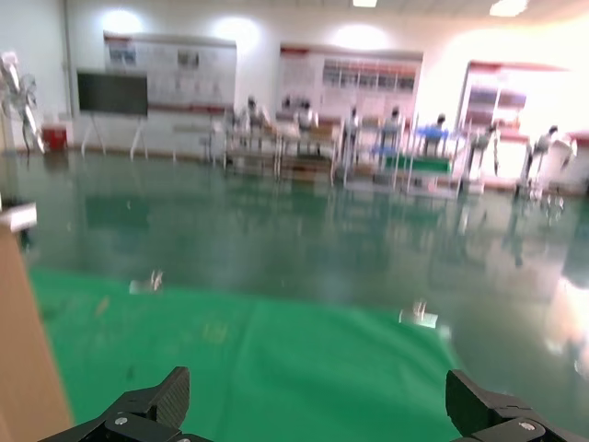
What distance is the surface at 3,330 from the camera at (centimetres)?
29.1 centimetres

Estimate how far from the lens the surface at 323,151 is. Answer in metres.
5.822 metres

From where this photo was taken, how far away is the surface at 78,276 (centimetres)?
80.2 centimetres

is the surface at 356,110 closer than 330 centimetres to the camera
no

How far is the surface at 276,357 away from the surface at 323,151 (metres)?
5.429 metres

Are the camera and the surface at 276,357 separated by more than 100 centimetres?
no

